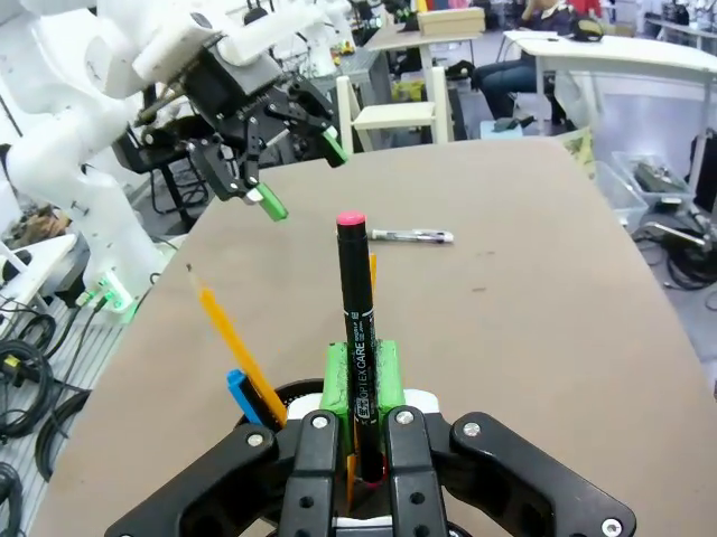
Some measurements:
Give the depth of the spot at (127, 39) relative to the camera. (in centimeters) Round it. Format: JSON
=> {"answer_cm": 30}
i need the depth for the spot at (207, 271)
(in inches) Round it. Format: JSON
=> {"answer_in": 19}
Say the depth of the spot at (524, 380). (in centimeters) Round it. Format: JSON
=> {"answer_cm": 29}
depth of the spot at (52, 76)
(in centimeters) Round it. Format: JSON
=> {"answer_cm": 47}
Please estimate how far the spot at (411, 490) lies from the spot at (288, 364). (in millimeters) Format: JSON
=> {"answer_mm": 285}
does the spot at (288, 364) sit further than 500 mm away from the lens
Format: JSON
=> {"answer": false}
